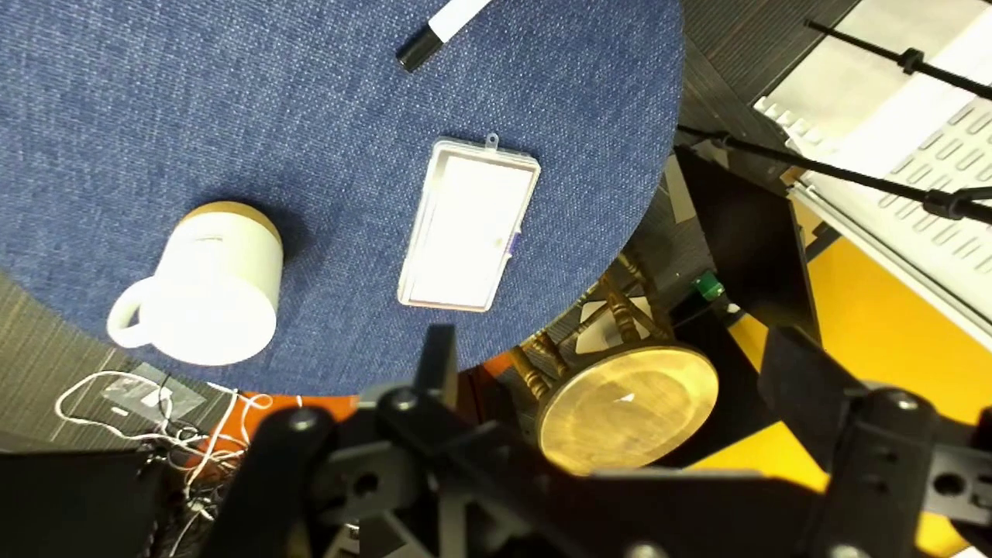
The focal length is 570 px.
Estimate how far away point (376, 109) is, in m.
0.458
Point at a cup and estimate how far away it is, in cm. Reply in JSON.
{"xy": [204, 304], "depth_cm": 39.4}
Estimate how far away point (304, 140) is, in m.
0.458
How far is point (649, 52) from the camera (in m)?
0.484
